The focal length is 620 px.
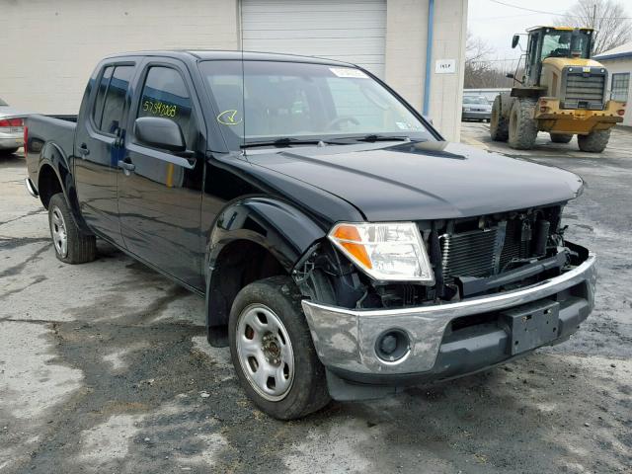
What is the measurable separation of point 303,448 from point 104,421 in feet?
3.43

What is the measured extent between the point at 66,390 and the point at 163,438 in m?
0.83

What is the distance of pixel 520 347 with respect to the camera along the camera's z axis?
111 inches

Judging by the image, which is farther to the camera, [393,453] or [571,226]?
[571,226]

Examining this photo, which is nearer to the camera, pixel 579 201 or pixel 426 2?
pixel 579 201

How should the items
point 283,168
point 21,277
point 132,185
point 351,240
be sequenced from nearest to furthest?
point 351,240, point 283,168, point 132,185, point 21,277

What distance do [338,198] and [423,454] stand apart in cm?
125

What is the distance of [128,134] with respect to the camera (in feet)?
14.0

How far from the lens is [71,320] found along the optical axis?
4.49m

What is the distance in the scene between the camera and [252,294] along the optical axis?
300 cm

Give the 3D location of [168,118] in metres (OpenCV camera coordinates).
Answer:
(-0.92, -0.74, 3.85)

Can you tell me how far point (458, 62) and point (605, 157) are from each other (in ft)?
16.0

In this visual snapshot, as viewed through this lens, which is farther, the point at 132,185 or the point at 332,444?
the point at 132,185

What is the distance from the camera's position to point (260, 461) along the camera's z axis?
9.14 feet

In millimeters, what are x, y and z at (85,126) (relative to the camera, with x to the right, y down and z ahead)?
(-1838, -878, 4922)

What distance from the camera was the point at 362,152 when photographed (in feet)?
11.5

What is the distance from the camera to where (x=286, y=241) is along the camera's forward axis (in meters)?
2.76

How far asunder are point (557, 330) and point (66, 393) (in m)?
2.62

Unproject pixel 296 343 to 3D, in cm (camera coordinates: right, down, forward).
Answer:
(-9, 48, 279)

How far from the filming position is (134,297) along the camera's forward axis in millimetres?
4977

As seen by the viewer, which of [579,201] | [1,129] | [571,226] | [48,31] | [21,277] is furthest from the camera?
[48,31]

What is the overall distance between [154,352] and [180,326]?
440 millimetres

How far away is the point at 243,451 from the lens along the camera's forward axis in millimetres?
2861
